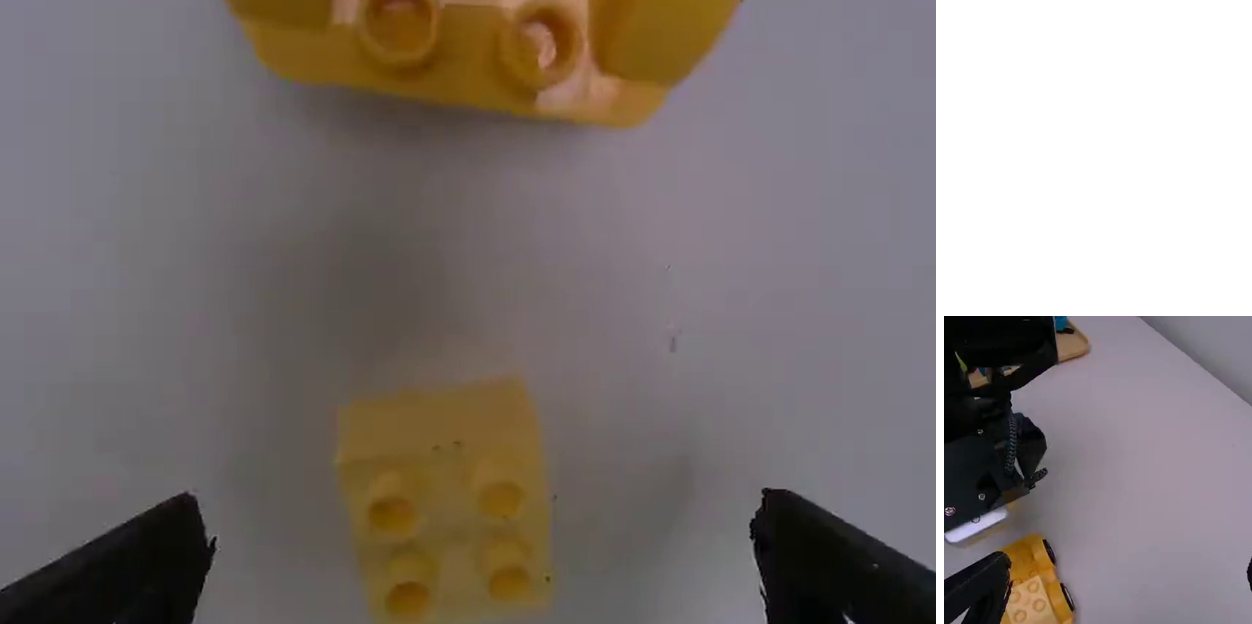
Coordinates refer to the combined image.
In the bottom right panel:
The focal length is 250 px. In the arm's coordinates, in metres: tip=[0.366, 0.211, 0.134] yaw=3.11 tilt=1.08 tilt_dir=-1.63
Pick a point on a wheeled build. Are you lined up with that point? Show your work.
Wheeled build: pixel (1032, 598)
Spot straight below the gripper: (1123, 617)
Offset right in the picture ~ -0.076 m
Offset up in the picture ~ 0.011 m
Picture right, in the arm's axes = (cos(yaw), sin(yaw)) = (cos(3.11), sin(3.11)) = (-1.000, 0.032)
Picture up, in the arm's axes = (-sin(yaw), cos(yaw)) = (-0.032, -1.000)
Move = offset right * picture right + offset up * picture up = -0.076 * (-1.000, 0.032) + 0.011 * (-0.032, -1.000) = (0.076, -0.013) m
New position = tip + move = (0.366, 0.211) + (0.076, -0.013) = (0.442, 0.198) m
Length of the move = sqrt(0.076**2 + (-0.013)**2) = 0.077 m
Lined up (within 0.02 m)? 0.077 >= 0.02, so no
